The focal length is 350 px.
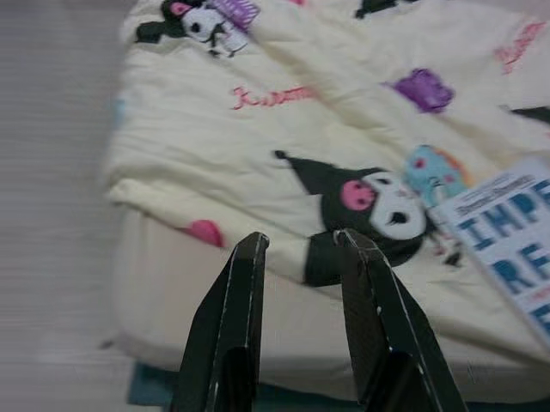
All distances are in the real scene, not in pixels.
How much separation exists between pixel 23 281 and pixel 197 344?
0.965 m

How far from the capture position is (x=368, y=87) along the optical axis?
52.9 centimetres

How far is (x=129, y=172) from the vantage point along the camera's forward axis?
46.2cm

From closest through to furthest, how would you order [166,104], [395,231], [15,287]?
[395,231] → [166,104] → [15,287]

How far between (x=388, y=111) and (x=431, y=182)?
12.5cm

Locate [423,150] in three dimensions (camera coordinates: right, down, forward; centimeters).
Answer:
(19.6, -7.8, 48.1)

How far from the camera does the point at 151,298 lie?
1.349ft

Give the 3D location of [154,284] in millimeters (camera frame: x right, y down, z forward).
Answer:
(-147, 91, 418)

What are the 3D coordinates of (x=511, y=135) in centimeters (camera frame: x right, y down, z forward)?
(33.0, -10.4, 50.1)

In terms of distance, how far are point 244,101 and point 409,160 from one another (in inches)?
9.57

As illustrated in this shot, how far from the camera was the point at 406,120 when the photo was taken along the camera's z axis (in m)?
0.506

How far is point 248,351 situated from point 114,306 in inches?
15.58

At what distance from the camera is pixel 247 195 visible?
430 mm

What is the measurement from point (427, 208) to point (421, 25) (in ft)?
1.188

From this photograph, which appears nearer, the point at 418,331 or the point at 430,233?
the point at 418,331

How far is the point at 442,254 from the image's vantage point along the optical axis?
0.402 meters

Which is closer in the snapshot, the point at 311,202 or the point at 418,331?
the point at 418,331

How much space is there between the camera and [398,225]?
1.349 ft

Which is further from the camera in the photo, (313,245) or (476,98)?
(476,98)

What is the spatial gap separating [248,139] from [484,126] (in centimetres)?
34.1

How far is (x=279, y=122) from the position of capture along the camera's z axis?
0.491 metres

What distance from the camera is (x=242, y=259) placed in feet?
0.291

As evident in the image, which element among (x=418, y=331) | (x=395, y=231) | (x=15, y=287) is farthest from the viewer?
(x=15, y=287)
